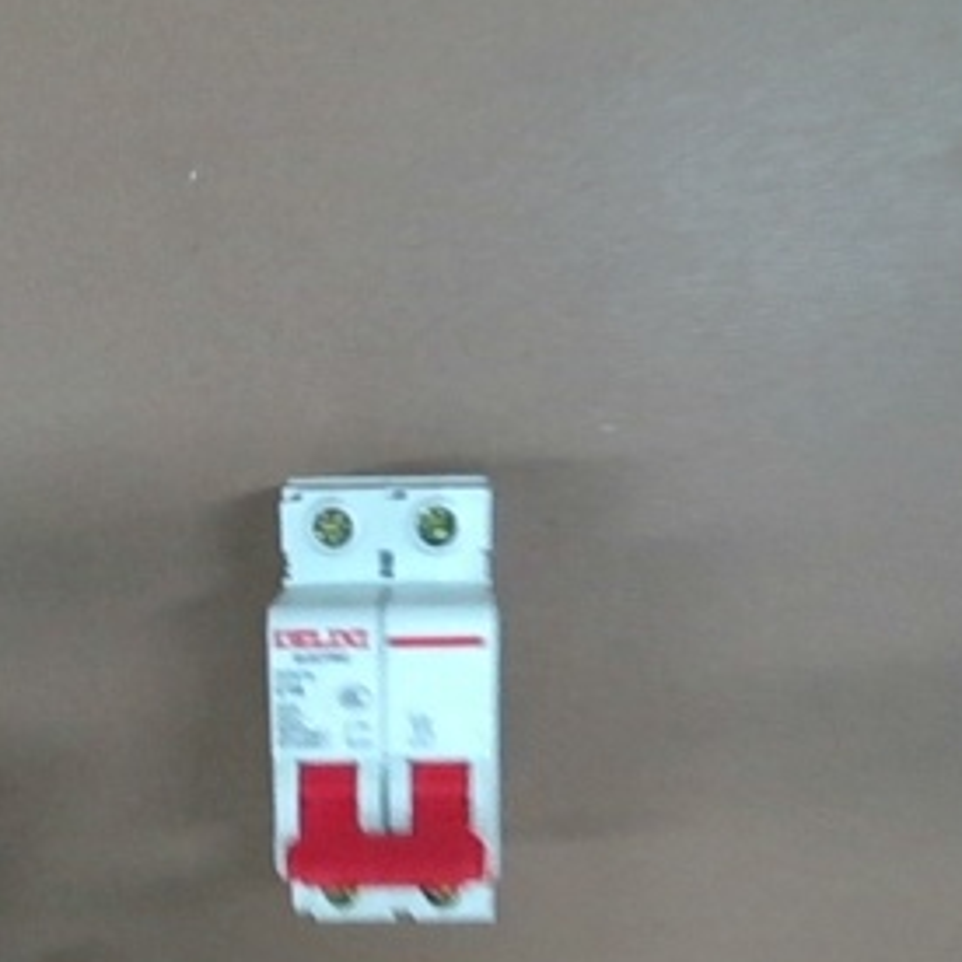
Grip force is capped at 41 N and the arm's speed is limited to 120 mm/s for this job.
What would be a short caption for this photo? White circuit breaker on a brown surface
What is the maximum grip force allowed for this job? The grip force is capped at 41 N.
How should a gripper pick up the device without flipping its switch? Grip the sides of its body, clear of the switch.
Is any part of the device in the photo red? Yes, its switch handle is red.
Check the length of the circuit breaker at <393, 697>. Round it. About 3 inches.
